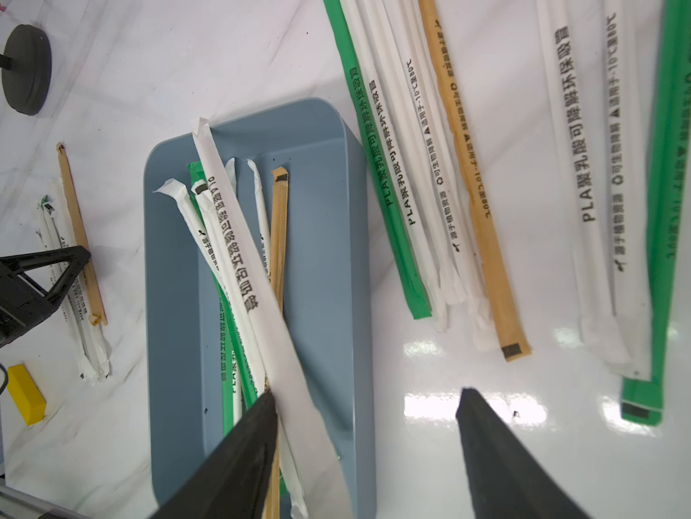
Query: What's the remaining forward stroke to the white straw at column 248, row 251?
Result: 3.8cm.
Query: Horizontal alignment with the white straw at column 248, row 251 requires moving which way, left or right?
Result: Left.
